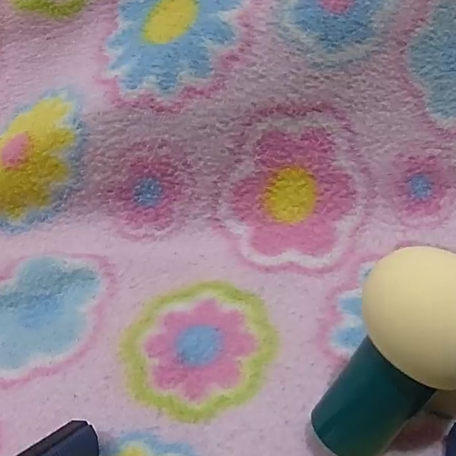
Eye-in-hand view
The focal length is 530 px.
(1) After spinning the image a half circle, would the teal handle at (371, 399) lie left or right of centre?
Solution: Left
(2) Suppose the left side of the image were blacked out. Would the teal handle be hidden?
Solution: No
